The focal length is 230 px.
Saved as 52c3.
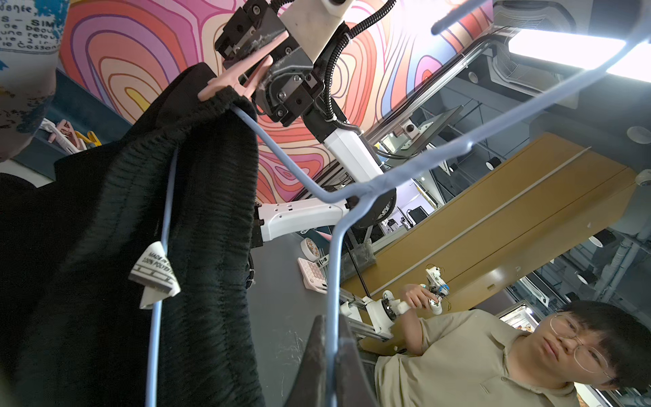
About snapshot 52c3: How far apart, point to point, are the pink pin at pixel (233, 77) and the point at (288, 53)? The real-world distance between the pink pin at pixel (233, 77) and the point at (288, 53) is approximately 6.8 centimetres.
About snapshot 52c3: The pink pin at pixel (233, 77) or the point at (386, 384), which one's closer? Between the point at (386, 384) and the pink pin at pixel (233, 77), the one closer to the camera is the pink pin at pixel (233, 77).
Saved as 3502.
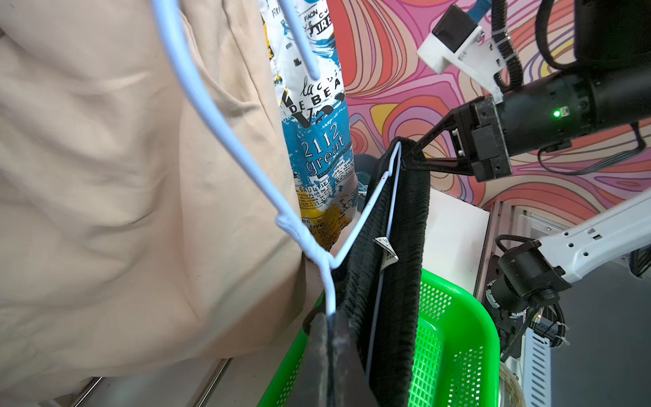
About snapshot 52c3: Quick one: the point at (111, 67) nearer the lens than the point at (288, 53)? no
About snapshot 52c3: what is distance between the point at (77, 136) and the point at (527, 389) The distance separating the point at (77, 136) and the point at (527, 389) is roughly 127.7 centimetres.
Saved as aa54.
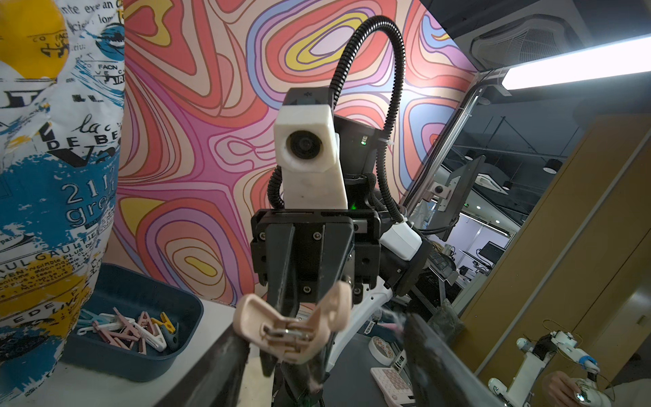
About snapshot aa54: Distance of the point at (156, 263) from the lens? The distance between the lens and the point at (156, 263) is 61.3 centimetres.
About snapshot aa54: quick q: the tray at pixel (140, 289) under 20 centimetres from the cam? no
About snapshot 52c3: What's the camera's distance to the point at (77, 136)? From the lens, the point at (77, 136) is about 40.3 centimetres away.
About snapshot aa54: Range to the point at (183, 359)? The z-distance from the camera to the point at (183, 359) is 45.5 centimetres.
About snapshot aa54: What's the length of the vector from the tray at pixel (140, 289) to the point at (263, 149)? Taking depth into account, the tray at pixel (140, 289) and the point at (263, 149) are 40.1 centimetres apart.
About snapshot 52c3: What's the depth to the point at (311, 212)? From where the picture was taken, the point at (311, 212) is about 49.0 centimetres away.
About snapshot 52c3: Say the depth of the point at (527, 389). The point at (527, 389) is at a depth of 69.5 centimetres.
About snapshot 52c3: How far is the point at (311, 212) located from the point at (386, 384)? A straight line from the point at (311, 212) to the point at (386, 384) would be 70.0 centimetres long.
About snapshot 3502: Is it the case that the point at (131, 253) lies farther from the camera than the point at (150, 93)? yes
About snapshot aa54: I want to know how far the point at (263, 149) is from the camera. Along the camera's viewing axis, the point at (263, 149) is 59.8 centimetres out.
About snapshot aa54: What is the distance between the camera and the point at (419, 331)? The z-distance from the camera to the point at (419, 331) is 8.2 centimetres.
